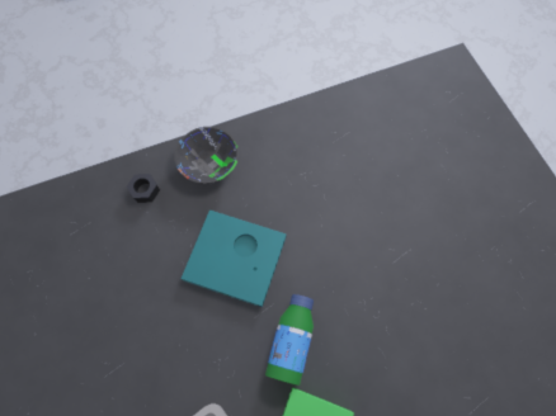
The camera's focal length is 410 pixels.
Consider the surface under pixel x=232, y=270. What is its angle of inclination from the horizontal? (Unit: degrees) 0
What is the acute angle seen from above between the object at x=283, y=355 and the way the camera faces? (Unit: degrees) 16
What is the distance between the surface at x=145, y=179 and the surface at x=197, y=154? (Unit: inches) 3.4
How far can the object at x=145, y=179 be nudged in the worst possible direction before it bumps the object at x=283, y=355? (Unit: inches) 10.0
